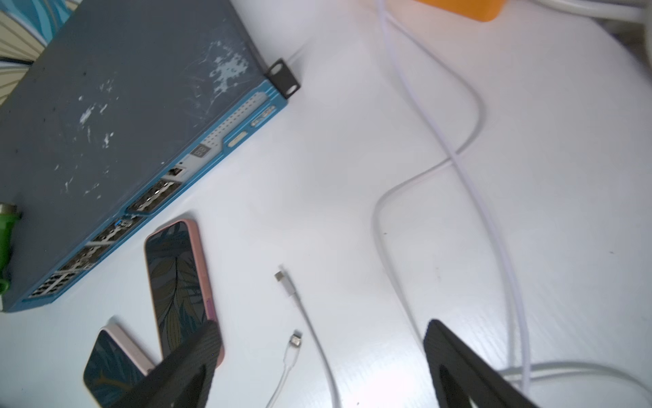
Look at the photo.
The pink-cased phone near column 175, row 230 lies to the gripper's left.
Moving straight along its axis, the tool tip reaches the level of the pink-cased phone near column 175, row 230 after 6 inches.
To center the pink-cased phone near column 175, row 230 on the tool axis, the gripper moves 7 inches to the left and 2 inches down.
